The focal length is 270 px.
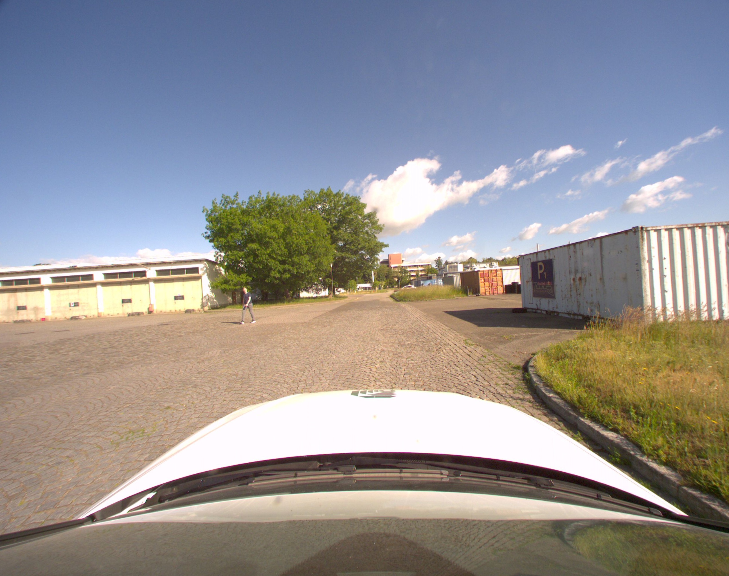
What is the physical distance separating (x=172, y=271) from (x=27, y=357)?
93.4 feet

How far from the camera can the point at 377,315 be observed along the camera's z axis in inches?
594

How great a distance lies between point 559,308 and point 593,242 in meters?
2.80

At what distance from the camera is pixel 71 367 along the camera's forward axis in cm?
677

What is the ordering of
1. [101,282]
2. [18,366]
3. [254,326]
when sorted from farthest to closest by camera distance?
[101,282]
[254,326]
[18,366]

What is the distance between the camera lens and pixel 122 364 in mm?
6641

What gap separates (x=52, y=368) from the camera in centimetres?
667

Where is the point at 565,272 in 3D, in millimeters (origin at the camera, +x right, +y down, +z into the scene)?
(6908, -475, 9633)

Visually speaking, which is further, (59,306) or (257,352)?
(59,306)

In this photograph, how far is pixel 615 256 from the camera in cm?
749

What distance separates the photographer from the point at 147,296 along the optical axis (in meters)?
30.3

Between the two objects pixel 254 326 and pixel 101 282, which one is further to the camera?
pixel 101 282

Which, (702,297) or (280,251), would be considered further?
(280,251)

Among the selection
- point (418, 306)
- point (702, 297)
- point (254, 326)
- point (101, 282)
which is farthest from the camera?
point (101, 282)

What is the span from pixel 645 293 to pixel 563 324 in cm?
210

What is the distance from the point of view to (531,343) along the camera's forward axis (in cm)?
642

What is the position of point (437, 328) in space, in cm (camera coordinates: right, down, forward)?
(245, 148, 982)

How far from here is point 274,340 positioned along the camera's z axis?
29.0 ft

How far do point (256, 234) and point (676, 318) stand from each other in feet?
97.3

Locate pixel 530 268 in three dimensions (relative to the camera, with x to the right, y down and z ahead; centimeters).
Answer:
(704, -76, 1195)

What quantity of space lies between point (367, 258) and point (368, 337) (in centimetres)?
3567

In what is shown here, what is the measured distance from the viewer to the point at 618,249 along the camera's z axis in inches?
293

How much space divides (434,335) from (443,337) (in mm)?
447
